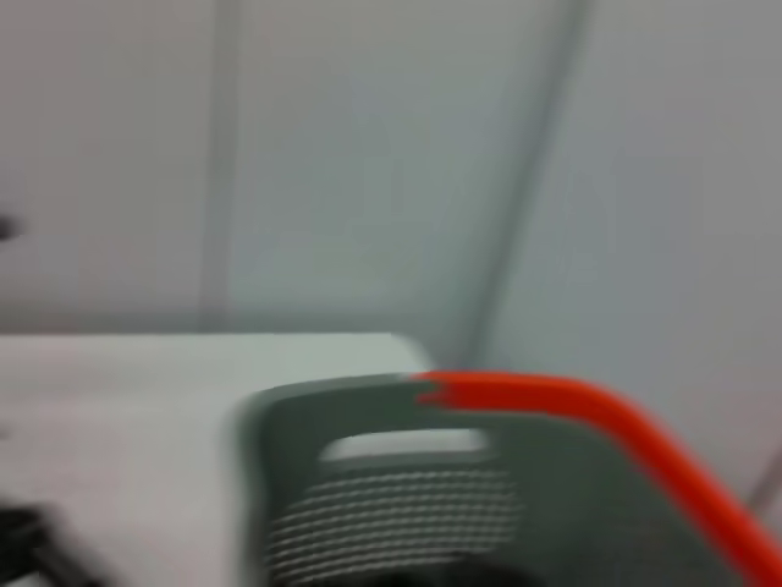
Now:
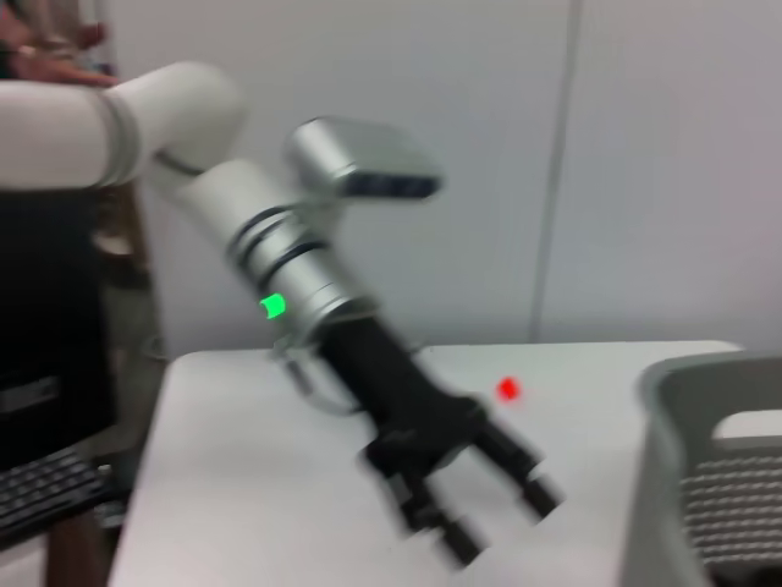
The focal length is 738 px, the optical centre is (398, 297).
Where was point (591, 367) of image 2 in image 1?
[255, 360]
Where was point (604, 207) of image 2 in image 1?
[271, 193]
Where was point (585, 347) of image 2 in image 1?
[252, 338]
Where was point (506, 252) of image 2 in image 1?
[166, 236]
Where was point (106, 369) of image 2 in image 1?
out of view
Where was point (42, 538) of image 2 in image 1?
out of view
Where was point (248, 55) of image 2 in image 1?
out of view
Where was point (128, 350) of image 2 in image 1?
out of view
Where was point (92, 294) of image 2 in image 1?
out of view
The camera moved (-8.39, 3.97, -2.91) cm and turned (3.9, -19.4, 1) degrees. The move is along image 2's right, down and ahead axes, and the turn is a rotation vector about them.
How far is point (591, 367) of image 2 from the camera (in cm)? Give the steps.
Same point in image 1: (255, 360)
Lens distortion: small
With the camera's turn undone = (255, 360) rotated by (-3.9, 19.4, -1) degrees = (509, 411)
Shift in x = 509 − 591 = -82 px
Pixels from centre = 509 − 398 = 111 px
Depth = (focal length × move right − pixels from centre × move ahead) / shift = (738 × (-8.39) − 111 × (-2.91)) / (-82) = (-6191.82 − (-323.01)) / (-82) = -5868.81 / (-82) = 71.6 cm
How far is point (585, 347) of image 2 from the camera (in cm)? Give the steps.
Same point in image 1: (252, 338)
Lens distortion: small
With the camera's turn undone = (252, 338) rotated by (-3.9, 19.4, -1) degrees = (506, 389)
Shift in x = 506 − 585 = -79 px
Pixels from centre = 506 − 398 = 108 px
Depth = (focal length × move right − pixels from centre × move ahead) / shift = (738 × (-8.39) − 108 × (-2.91)) / (-79) = (-6191.82 − (-314.28)) / (-79) = -5877.54 / (-79) = 74.4 cm
